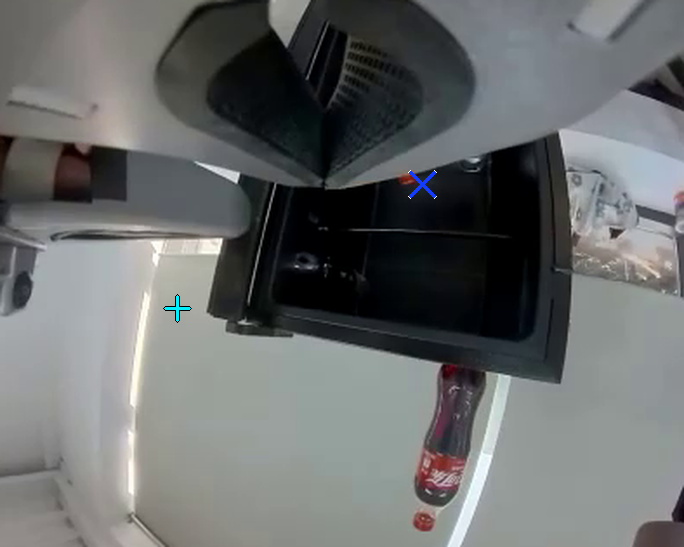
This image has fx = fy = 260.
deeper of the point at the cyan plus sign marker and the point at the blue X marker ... point at the cyan plus sign marker
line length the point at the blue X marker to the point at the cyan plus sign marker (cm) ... 123.9
